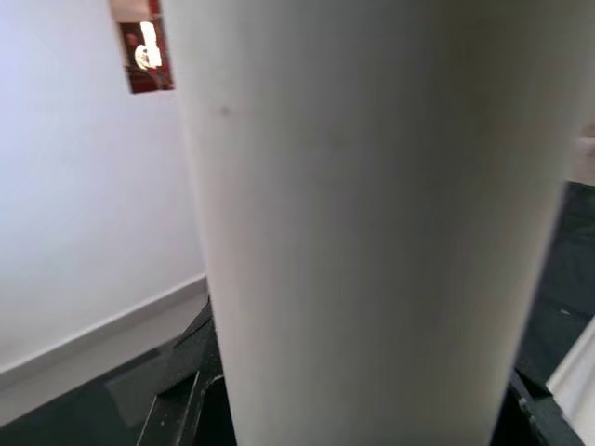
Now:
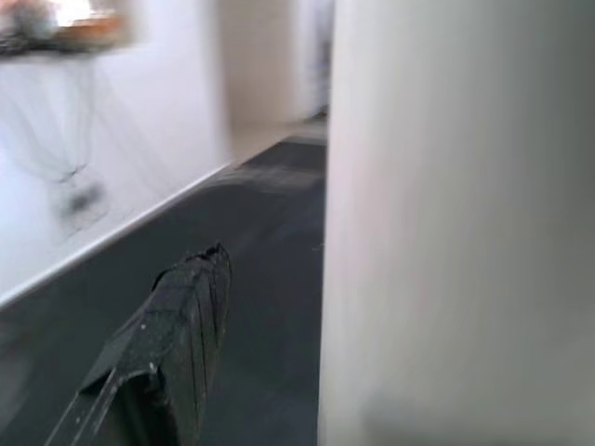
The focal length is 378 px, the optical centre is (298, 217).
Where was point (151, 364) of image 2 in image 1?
moved
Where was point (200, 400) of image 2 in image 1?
on the gripper
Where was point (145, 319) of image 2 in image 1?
on the gripper
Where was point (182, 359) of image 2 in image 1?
on the gripper
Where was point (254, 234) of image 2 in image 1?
hidden
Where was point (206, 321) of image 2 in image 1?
on the gripper
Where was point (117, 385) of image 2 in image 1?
on the gripper
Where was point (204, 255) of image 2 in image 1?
on the gripper
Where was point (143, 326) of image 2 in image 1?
on the gripper
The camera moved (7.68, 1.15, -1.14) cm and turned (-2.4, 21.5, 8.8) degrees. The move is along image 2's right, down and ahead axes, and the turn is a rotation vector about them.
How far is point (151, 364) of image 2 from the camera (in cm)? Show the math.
Same point in image 1: it moved, so can't triangulate
Depth: about 6.1 cm
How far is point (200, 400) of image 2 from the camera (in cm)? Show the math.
Same point in image 1: it moves with the camera, so can't triangulate
Depth: about 7.3 cm
